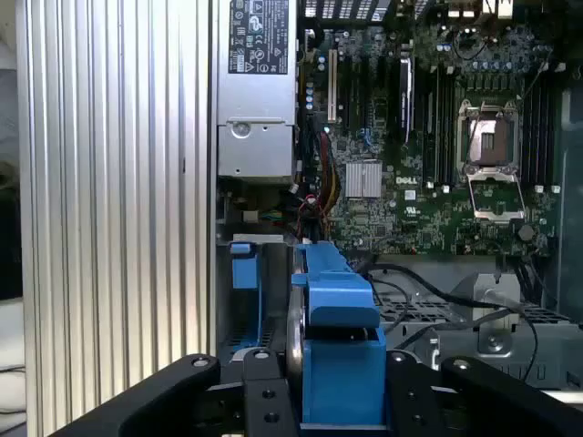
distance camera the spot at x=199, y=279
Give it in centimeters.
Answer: approximately 47.0cm
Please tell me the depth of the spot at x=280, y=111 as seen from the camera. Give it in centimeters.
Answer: approximately 30.5cm
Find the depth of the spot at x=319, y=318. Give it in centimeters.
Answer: approximately 10.4cm
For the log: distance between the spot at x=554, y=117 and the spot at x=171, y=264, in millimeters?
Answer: approximately 520mm
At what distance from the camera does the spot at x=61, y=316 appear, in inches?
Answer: approximately 18.4in
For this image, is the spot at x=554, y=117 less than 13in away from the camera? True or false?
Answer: false
